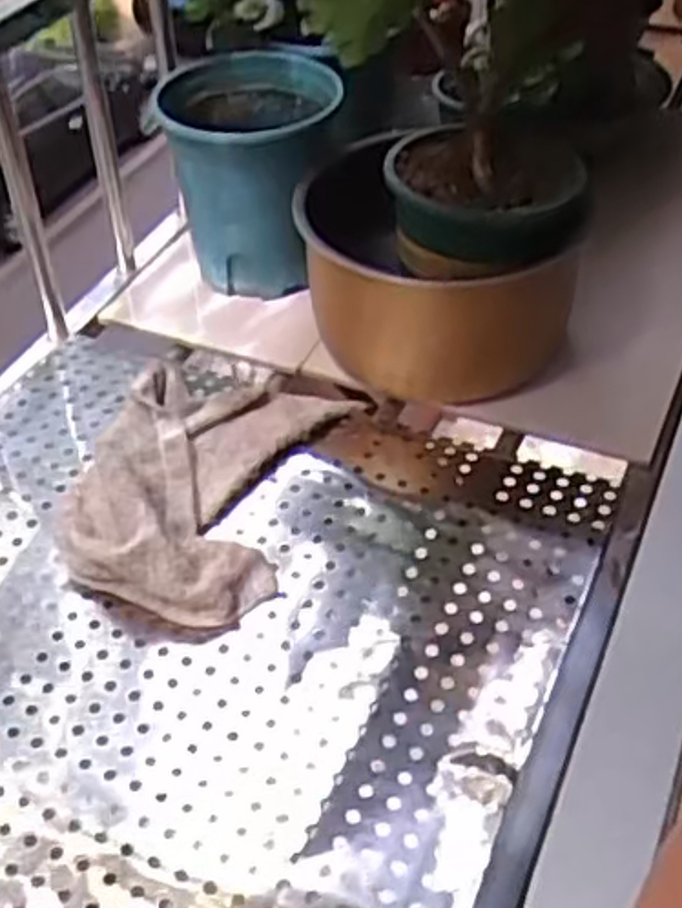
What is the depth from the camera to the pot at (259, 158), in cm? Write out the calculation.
Opposite edges: (250, 49), (250, 297)
Real span parallel to the image plane ~ 22.4 cm
Apparent span = 297 - 49 = 248 px
Focal length ~ 1060 px
Distance from the camera = focal length * real span / apparent span = 1060 * 22.4 / 248 = 95.7 cm
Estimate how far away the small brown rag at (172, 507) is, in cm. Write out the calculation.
Opposite edges: (277, 377), (162, 626)
Real span parallel to the image plane ~ 20.4 cm
Apparent span = sqrt((277 - 162)**2 + (626 - 377)**2) = 274 px
Distance from the camera = focal length * real span / apparent span = 1060 * 20.4 / 274 = 78.9 cm
